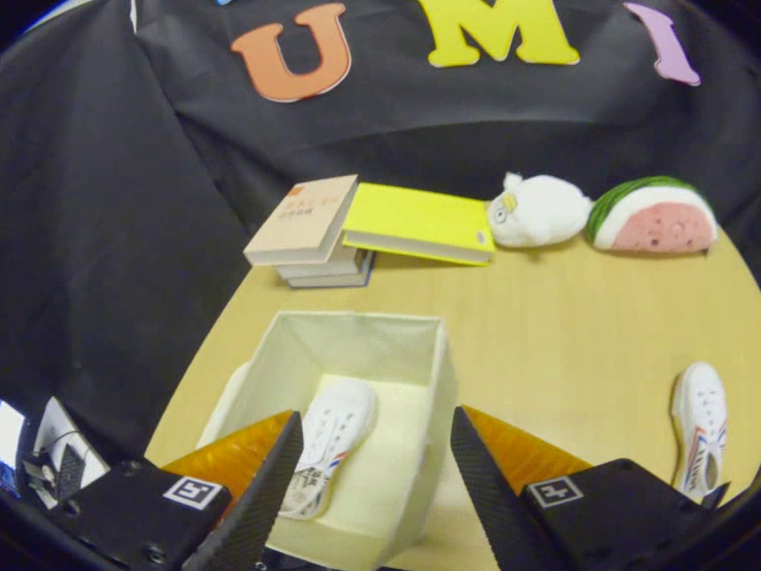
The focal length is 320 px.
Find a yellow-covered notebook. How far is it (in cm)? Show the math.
Location: (403, 220)
Opposite edges: (348, 212), (491, 234)
Apparent size = √((491 - 348)² + (234 - 212)²) = 145 px
Physical size ≈ 26.0 cm
Depth = focal length · physical size / apparent size = 320 · 26.0 / 145 = 57.4 cm
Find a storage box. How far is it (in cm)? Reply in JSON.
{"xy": [320, 348], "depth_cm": 36.4}
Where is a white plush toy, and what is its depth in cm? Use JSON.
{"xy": [539, 210], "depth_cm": 48.0}
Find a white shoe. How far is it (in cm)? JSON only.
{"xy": [337, 422], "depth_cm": 33.3}
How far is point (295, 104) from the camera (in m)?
0.662
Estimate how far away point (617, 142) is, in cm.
51.7
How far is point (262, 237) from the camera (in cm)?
55.8
